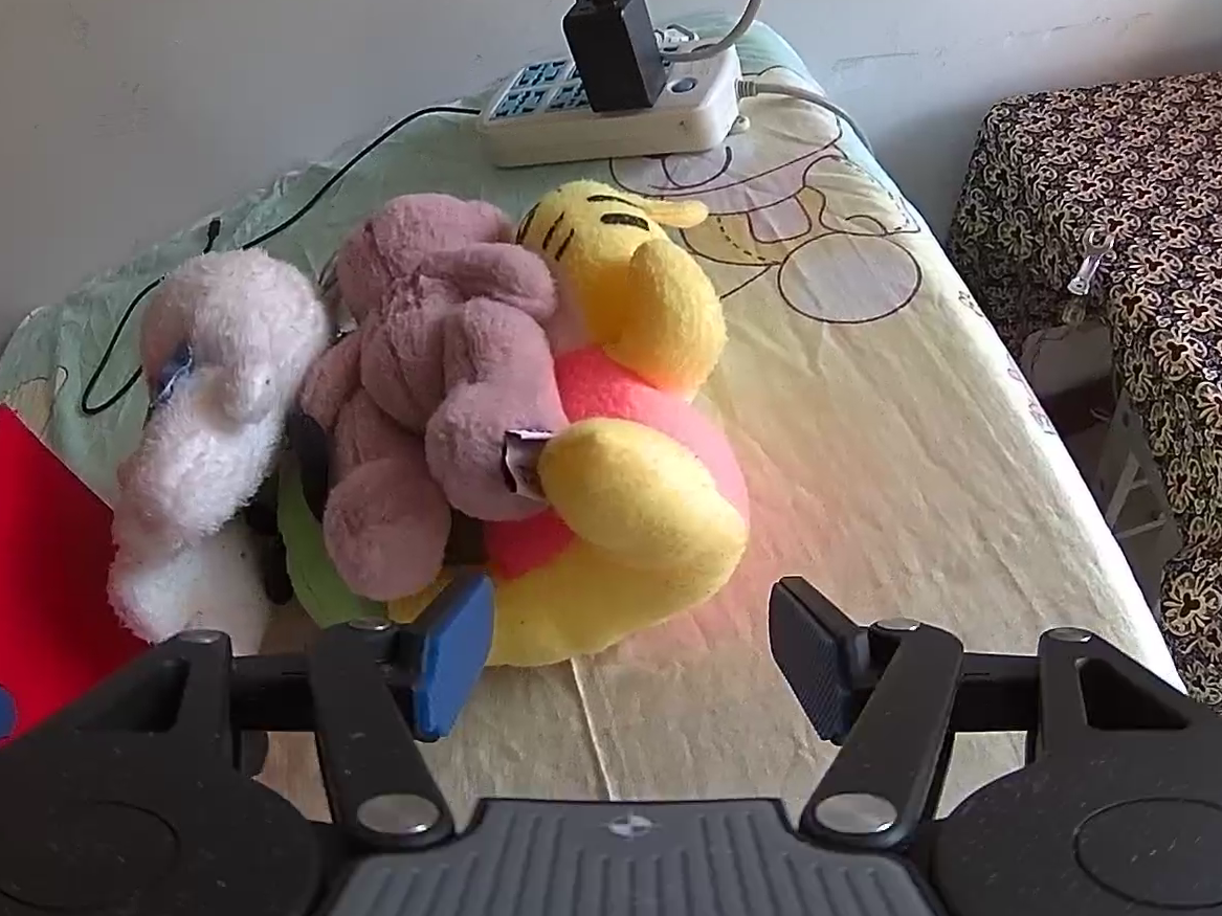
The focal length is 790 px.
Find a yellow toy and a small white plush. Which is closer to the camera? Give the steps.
Yellow toy: pixel (642, 529), depth ≈ 20.3 cm
Small white plush: pixel (235, 330), depth ≈ 23.1 cm
Compare the depths: 20.3 < 23.1
Closer: yellow toy
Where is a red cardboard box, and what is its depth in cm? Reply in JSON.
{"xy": [14, 529], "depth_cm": 24.0}
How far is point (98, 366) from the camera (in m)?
0.50
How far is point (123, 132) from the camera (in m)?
0.54
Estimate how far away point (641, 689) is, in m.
0.26
